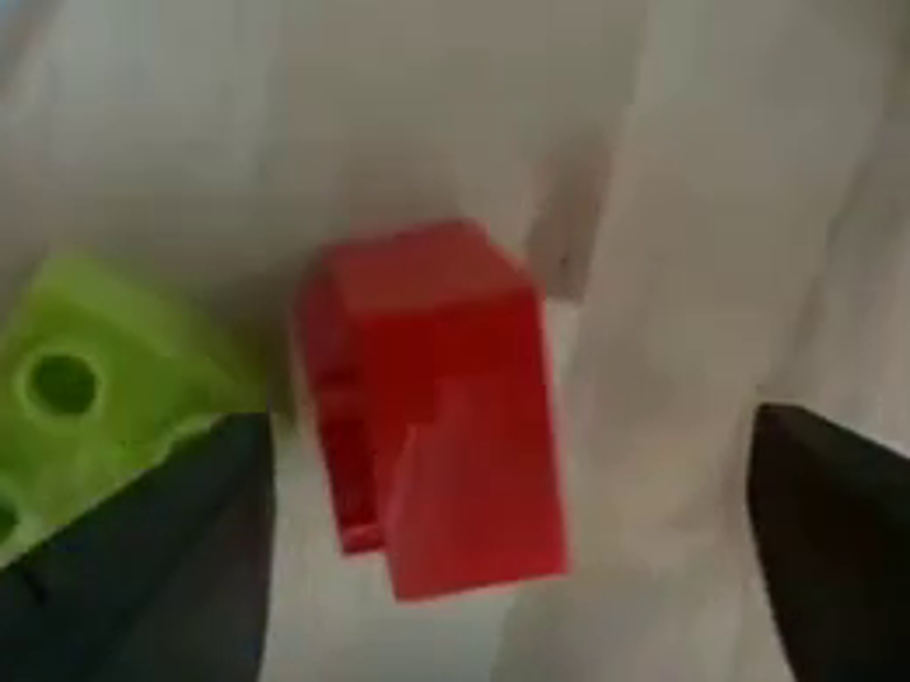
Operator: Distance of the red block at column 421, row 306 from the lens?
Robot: The red block at column 421, row 306 sits about 4.5in away.
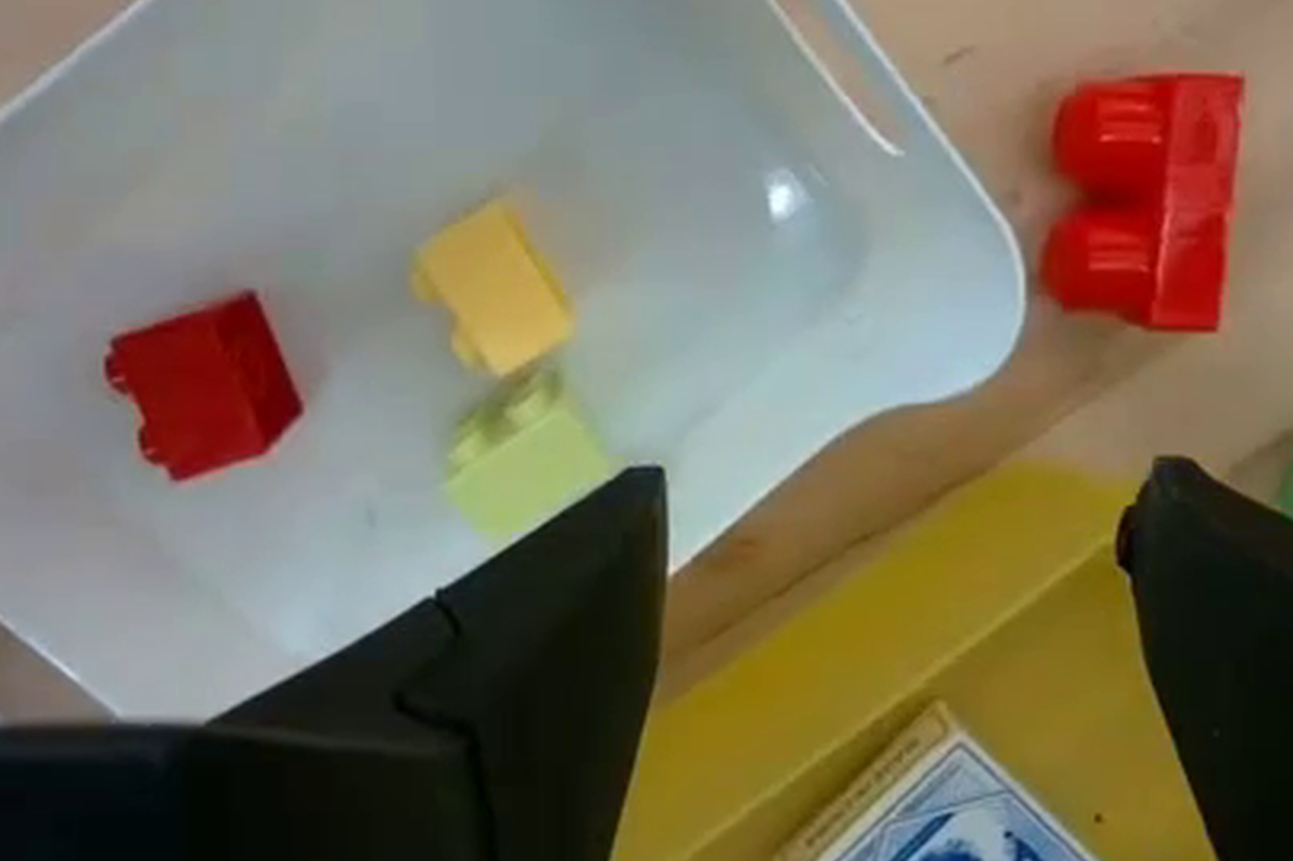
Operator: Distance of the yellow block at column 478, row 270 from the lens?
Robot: The yellow block at column 478, row 270 sits about 8.5in away.
